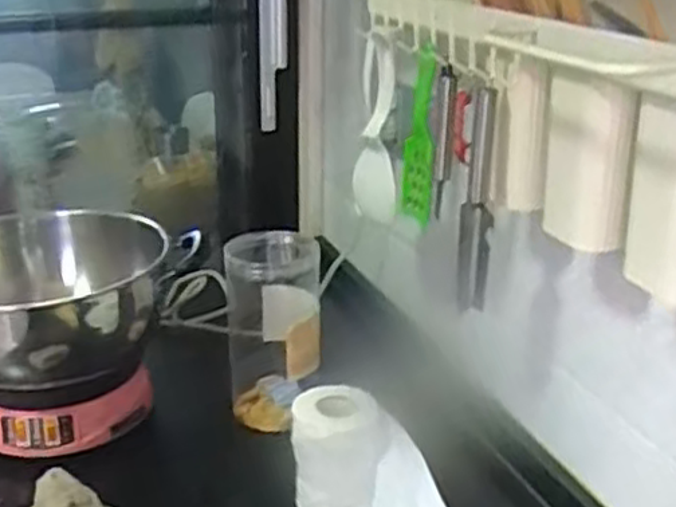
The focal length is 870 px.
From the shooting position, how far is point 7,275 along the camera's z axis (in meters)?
0.948

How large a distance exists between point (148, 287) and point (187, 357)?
10.27 inches

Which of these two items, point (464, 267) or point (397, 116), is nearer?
point (464, 267)

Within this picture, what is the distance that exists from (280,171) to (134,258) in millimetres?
409

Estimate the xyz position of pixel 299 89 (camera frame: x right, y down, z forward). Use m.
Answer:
(-0.058, -0.243, 1.305)

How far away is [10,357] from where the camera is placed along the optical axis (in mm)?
838

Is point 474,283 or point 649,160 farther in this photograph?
point 474,283

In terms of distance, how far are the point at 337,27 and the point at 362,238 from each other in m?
0.356

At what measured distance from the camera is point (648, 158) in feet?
1.816

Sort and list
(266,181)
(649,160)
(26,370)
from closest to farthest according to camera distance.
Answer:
1. (649,160)
2. (26,370)
3. (266,181)

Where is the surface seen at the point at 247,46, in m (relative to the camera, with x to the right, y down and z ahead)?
(-0.132, -0.299, 1.273)

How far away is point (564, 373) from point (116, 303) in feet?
1.457

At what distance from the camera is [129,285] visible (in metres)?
0.856

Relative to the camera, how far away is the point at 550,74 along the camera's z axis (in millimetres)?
642

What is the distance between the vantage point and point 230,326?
111.3 centimetres

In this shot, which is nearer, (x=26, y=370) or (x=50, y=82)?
(x=26, y=370)

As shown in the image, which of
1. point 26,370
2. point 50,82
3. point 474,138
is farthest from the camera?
point 50,82

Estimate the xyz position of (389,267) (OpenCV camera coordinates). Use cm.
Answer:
(6.6, 1.9, 114.1)

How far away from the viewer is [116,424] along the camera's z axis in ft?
2.976

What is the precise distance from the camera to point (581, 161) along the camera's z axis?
2.038 feet

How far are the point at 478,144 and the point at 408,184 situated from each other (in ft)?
0.392

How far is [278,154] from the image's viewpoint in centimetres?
139.2

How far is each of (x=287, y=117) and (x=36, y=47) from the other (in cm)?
105.1
